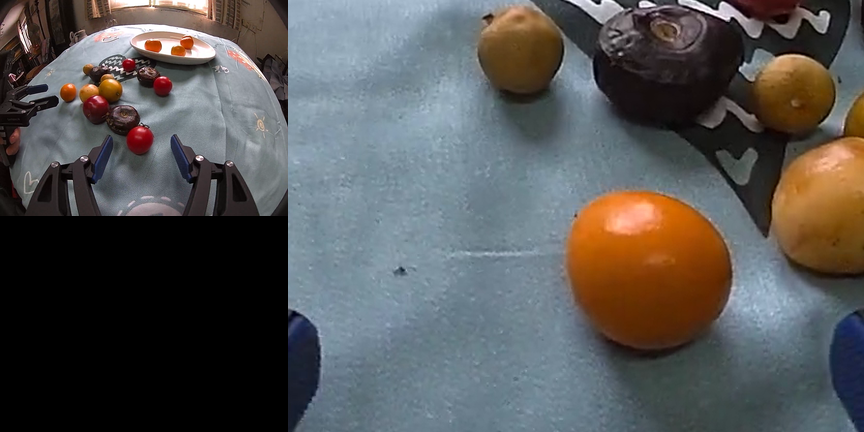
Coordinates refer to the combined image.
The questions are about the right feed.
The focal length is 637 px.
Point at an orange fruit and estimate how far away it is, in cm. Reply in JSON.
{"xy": [648, 268], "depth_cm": 13.1}
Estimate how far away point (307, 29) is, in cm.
20.3
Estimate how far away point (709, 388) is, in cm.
13.8
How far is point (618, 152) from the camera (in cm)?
18.6
